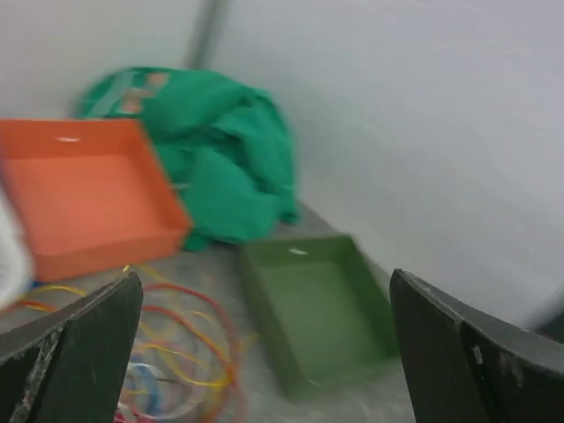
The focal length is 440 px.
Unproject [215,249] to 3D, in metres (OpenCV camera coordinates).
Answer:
(-0.094, 0.054, 0.615)

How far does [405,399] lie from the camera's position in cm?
57.0

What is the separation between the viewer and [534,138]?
1.923ft

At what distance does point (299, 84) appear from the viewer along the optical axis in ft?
2.42

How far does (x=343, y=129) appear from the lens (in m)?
0.72

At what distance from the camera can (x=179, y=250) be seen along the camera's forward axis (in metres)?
0.58

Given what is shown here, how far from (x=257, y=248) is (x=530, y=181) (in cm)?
38.8

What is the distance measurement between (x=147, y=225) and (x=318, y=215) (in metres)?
0.33

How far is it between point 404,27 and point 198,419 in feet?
1.86

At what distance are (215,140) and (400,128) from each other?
0.28 meters

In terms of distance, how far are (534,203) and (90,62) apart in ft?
2.25

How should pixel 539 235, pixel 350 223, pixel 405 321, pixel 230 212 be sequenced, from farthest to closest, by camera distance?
1. pixel 350 223
2. pixel 539 235
3. pixel 230 212
4. pixel 405 321

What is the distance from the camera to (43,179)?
562mm

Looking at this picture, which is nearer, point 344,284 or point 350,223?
point 344,284

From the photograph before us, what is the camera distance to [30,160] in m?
0.57

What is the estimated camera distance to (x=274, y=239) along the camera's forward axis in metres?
0.60

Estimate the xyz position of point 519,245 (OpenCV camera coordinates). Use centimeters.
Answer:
(35.0, 5.1, 64.7)

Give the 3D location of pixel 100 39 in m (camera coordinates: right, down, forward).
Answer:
(-0.275, -0.260, 0.656)

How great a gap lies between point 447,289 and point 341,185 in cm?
25.0

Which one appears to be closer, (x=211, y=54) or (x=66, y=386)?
(x=66, y=386)

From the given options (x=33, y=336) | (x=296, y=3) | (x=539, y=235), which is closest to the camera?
(x=33, y=336)

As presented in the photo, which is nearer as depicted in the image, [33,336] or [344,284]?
[33,336]

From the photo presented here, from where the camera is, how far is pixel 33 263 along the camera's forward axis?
0.44 metres
